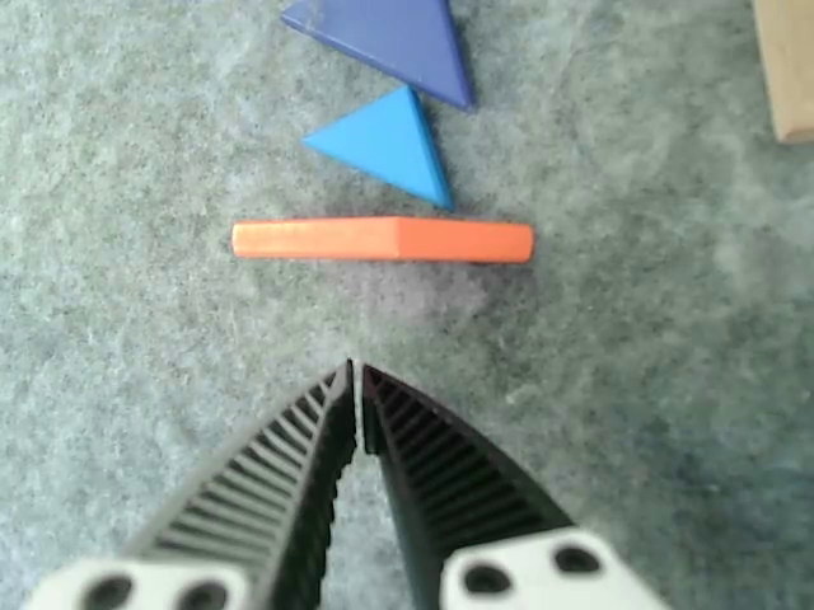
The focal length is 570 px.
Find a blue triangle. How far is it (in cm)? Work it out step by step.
Location: (386, 144)
Edge pixels: (376, 177), (415, 92)
Size in pixels = sqrt((415 - 376)**2 + (177 - 92)**2) = 94 px
Actual size ~ 2.6 cm
Depth = focal length * actual size / size in pixels = 570 * 2.6 / 94 = 15.8 cm
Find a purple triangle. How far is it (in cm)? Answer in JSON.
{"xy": [380, 34], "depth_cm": 16.7}
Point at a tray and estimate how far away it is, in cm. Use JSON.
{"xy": [789, 64], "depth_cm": 12.6}
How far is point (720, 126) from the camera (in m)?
0.143
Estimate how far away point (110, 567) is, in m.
0.074
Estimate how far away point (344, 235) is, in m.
0.142
